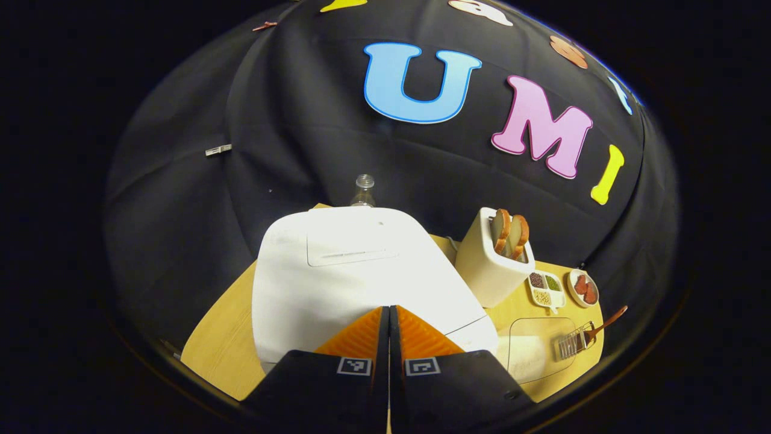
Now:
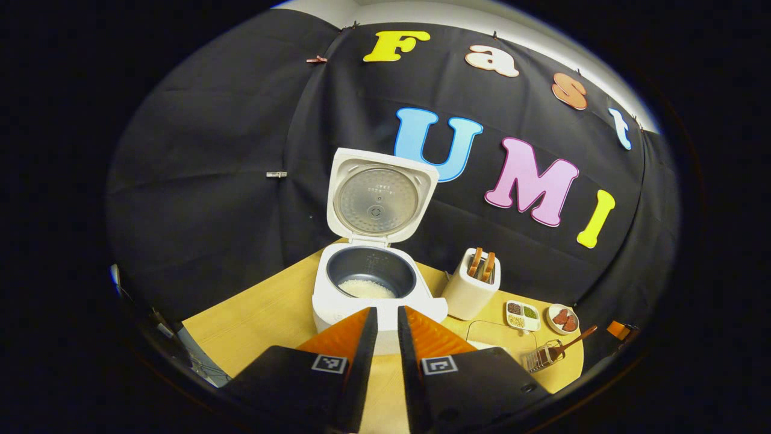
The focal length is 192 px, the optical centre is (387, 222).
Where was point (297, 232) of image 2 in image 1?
[257, 214]
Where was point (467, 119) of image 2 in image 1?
[460, 52]
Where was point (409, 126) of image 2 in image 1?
[383, 62]
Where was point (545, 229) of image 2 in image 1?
[561, 181]
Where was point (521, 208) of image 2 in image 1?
[536, 156]
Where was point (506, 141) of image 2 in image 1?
[512, 79]
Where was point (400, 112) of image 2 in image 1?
[368, 48]
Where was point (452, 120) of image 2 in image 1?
[440, 53]
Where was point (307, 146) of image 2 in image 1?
[251, 107]
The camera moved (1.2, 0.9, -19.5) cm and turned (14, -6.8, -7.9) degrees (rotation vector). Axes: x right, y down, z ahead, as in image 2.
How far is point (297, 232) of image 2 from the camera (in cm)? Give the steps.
In image 1: (257, 214)
Lens distortion: too large to triangulate
Depth by eye: about 91.4 cm
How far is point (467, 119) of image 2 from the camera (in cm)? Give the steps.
In image 1: (460, 52)
Lens distortion: too large to triangulate
Depth by eye: about 56.7 cm
